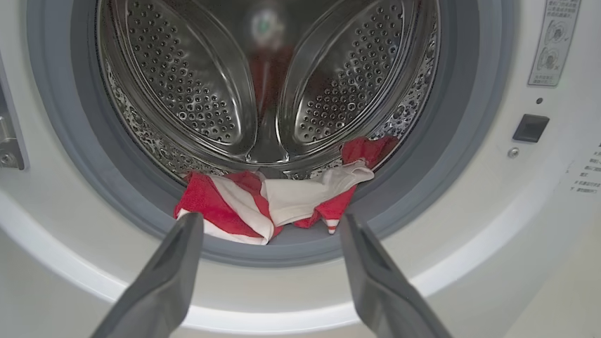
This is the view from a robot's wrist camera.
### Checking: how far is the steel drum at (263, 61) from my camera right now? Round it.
22 in

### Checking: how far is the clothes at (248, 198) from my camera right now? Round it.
13 in

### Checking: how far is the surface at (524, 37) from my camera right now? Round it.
10 in

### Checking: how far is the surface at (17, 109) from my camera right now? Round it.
9 in

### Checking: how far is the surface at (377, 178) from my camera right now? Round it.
13 in

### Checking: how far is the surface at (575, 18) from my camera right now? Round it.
9 in

